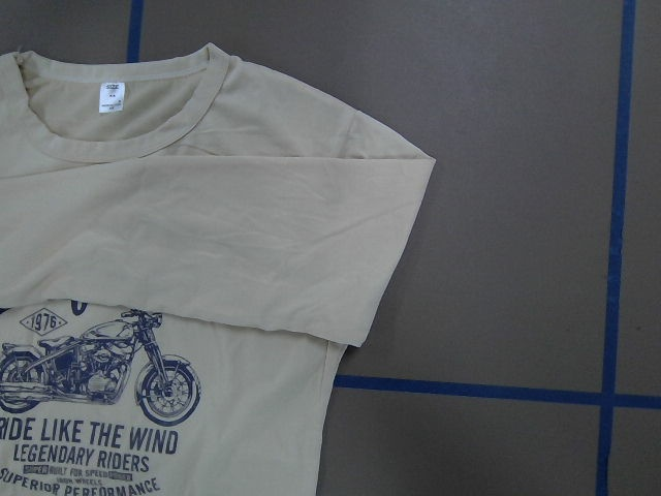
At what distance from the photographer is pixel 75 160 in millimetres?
389

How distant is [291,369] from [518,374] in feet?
0.582

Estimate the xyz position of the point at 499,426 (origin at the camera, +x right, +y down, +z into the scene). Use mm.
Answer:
(131, 140, 372)

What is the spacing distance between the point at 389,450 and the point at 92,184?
0.319 metres

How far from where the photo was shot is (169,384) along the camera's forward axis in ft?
1.239

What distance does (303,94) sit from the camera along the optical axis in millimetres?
381

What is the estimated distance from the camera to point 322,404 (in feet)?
1.225

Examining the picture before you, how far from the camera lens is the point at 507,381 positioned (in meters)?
0.372

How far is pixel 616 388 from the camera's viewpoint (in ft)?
1.211

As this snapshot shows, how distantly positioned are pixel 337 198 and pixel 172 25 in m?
0.196

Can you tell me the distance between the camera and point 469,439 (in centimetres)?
37.2

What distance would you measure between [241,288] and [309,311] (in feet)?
0.188

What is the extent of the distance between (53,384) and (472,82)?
0.413 meters

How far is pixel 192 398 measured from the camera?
0.376 metres

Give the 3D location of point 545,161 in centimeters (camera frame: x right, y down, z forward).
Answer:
(16.8, -6.7, 37.5)

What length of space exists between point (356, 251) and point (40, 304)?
10.19 inches

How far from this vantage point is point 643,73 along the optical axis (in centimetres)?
37.4

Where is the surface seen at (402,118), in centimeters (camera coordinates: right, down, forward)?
(5.6, -10.2, 38.0)
